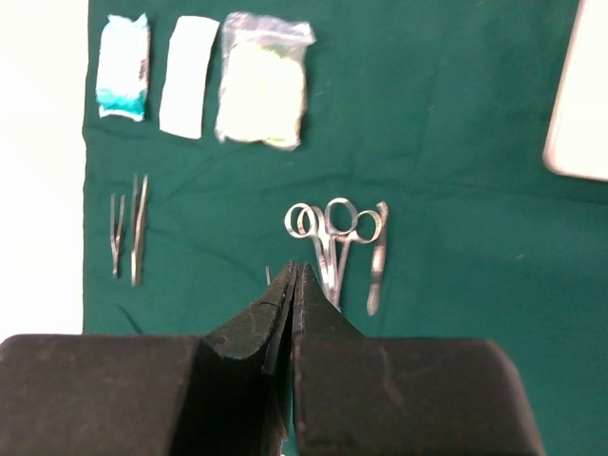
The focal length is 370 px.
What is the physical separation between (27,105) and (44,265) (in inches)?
8.43

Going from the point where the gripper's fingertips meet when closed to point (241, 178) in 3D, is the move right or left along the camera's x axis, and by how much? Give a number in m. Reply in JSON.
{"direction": "left", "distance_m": 0.063}

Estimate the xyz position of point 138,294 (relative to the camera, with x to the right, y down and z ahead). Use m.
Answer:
(-0.206, 0.081, 0.443)

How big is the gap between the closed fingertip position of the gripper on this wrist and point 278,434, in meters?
0.077

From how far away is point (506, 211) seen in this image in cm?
28.2

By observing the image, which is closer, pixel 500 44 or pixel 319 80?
pixel 500 44

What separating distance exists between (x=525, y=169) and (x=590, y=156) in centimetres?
3.9

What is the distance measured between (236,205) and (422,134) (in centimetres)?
18.9

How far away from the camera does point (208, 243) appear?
39.4 centimetres

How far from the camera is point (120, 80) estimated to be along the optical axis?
0.393 metres

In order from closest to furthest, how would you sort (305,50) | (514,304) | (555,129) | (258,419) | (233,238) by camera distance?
(258,419) < (555,129) < (514,304) < (305,50) < (233,238)

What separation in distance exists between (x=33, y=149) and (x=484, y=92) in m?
0.542

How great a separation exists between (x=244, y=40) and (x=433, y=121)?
7.17 inches

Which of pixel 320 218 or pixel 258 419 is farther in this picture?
pixel 320 218

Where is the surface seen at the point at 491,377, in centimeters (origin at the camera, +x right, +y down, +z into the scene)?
(1.5, 1.3, 3.1)

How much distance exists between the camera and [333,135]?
327 millimetres

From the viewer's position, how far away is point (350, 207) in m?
0.327

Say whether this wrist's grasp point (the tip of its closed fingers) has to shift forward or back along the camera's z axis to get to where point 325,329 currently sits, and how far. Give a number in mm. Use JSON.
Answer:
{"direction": "back", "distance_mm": 66}

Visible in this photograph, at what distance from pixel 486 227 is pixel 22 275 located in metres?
0.609

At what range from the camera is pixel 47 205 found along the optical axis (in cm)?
49.3

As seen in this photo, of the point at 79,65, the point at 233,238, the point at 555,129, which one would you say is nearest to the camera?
the point at 555,129

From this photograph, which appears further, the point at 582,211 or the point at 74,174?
the point at 74,174

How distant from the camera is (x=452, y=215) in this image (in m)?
0.297

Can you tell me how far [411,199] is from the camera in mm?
308

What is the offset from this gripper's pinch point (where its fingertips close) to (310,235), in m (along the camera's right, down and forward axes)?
(0.004, -0.010, 0.193)

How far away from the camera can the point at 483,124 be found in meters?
0.282

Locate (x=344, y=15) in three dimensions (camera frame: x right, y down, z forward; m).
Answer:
(0.028, -0.177, 0.312)
